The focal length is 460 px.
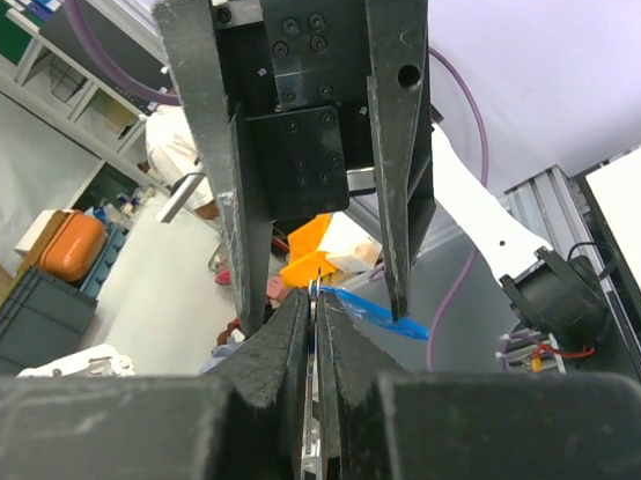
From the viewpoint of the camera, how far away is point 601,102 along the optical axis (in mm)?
645

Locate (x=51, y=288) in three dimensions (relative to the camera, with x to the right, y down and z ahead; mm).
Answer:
(-1192, 215, 2004)

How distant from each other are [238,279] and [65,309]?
2.179 metres

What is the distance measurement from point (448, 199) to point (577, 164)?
1.116 ft

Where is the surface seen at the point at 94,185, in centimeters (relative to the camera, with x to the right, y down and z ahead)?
(-141.1, -34.0, 283.0)

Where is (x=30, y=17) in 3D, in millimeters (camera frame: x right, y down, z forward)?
(-1493, -1145, 2326)

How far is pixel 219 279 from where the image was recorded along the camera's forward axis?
2.770 meters

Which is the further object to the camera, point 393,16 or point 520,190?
point 520,190

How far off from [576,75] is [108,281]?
89.51 inches

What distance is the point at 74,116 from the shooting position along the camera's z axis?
105.10 inches

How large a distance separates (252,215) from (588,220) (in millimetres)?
629

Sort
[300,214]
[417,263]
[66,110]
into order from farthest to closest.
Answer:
1. [66,110]
2. [417,263]
3. [300,214]

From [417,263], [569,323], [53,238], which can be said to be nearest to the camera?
[569,323]

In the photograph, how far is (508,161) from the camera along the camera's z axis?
0.738 m

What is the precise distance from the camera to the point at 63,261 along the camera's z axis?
2.119 m

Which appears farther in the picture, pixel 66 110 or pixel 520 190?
pixel 66 110

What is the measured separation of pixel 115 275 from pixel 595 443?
2.585 metres

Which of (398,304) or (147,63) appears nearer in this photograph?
(398,304)

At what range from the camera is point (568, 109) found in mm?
658

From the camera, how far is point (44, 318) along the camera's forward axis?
1.922 meters

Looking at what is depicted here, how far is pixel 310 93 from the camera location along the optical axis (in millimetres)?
182

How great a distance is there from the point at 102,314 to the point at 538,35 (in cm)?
221.1

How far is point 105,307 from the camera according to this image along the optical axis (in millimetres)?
2248
